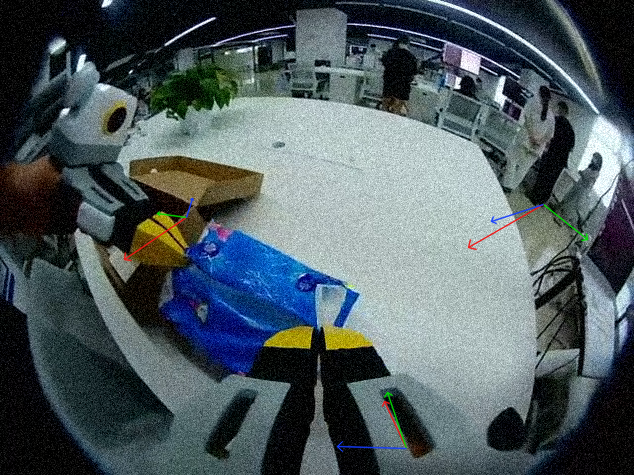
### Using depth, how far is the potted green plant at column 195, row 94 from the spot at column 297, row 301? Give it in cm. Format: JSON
{"answer_cm": 81.0}

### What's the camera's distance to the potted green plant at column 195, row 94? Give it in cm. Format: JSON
{"answer_cm": 53.5}

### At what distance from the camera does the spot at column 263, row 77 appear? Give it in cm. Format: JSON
{"answer_cm": 397.0}

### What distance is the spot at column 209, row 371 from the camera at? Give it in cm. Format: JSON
{"answer_cm": 18.6}

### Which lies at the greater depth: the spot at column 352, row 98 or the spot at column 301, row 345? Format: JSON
{"answer": "spot at column 352, row 98"}

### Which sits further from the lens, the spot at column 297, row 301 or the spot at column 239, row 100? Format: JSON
{"answer": "spot at column 239, row 100"}

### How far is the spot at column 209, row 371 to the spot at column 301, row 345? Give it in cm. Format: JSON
{"answer_cm": 19.8}

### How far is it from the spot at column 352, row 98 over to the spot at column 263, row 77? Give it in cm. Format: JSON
{"answer_cm": 298.3}

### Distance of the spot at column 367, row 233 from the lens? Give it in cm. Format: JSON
{"answer_cm": 33.5}

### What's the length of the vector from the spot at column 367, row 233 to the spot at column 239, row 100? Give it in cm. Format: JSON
{"answer_cm": 122.0}

